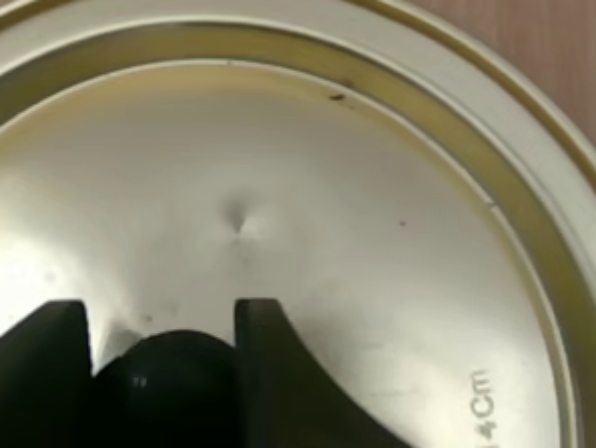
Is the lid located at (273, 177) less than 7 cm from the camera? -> no
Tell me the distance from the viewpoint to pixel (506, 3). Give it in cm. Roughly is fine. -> 22 cm
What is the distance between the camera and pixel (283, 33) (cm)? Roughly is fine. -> 14 cm
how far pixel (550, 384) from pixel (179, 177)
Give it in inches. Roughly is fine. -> 3 in
